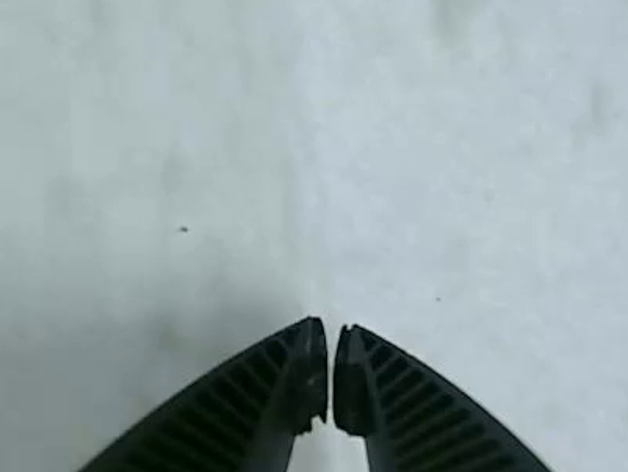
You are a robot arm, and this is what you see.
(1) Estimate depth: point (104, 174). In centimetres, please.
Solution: around 13.3 centimetres
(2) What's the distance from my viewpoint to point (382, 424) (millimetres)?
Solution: around 100 millimetres
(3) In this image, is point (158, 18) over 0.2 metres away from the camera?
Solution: no
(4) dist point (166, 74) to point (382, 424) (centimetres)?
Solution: around 7.8 centimetres
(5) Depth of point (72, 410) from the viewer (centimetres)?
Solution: around 13.0 centimetres
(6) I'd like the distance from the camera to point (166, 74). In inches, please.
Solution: around 5.4 inches
